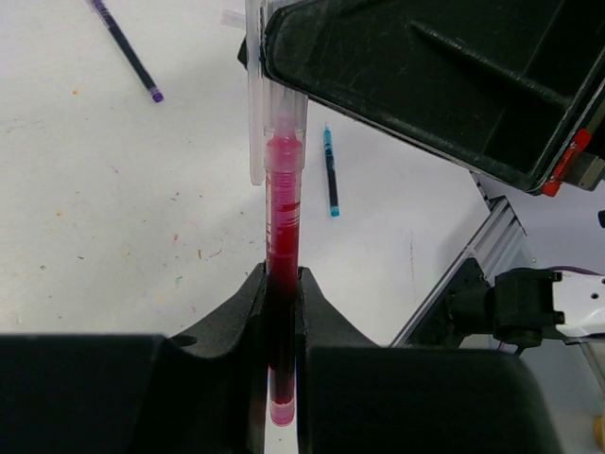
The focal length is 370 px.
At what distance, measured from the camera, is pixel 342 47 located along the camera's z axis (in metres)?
0.08

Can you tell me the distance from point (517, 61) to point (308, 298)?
0.272 feet

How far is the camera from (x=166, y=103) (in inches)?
14.22

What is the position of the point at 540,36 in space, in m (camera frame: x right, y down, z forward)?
(0.061, -0.049, 0.093)

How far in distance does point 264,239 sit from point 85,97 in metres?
0.21

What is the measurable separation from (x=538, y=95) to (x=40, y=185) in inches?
12.99

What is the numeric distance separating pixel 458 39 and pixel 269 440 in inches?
14.41

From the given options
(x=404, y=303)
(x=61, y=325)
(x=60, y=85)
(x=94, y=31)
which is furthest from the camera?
(x=404, y=303)

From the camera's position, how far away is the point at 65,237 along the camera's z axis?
0.955ft

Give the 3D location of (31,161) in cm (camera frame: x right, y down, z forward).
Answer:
(-21.2, -5.4, 28.8)

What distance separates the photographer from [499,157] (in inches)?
3.98

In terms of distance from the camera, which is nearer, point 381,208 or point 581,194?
point 381,208

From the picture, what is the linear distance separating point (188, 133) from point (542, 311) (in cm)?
42.1

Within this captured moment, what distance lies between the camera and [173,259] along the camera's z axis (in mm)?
335

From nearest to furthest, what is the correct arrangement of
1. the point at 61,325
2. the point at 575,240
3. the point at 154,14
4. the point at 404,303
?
the point at 61,325 → the point at 154,14 → the point at 404,303 → the point at 575,240

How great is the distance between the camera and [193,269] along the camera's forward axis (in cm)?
34.3

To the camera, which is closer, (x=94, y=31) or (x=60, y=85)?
(x=60, y=85)

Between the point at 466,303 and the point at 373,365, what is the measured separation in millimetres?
518

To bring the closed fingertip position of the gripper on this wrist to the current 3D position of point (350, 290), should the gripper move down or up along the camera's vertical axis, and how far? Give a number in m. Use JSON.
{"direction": "down", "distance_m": 0.056}

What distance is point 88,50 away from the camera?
32.9cm

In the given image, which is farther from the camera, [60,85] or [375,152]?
[375,152]

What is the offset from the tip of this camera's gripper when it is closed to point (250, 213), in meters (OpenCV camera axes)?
(-0.048, -0.035, 0.239)

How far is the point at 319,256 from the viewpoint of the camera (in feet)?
1.40

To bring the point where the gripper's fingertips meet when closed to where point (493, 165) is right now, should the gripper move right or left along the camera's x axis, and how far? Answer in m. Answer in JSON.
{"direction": "right", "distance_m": 0.057}

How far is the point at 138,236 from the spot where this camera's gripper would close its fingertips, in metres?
0.22

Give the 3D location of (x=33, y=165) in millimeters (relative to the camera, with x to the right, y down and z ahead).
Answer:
(-211, -50, 289)

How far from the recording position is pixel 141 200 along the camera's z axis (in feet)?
1.08
